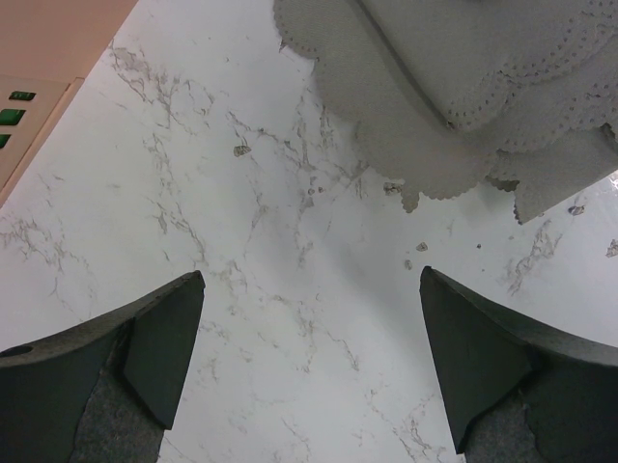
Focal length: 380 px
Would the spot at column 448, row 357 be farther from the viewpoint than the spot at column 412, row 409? No.
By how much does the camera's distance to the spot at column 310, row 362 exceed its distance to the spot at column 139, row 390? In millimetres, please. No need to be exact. Around 137 millimeters, I think.
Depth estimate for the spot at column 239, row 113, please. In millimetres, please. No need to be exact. It's roughly 204 millimeters from the lens.
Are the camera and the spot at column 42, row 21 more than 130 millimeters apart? Yes.
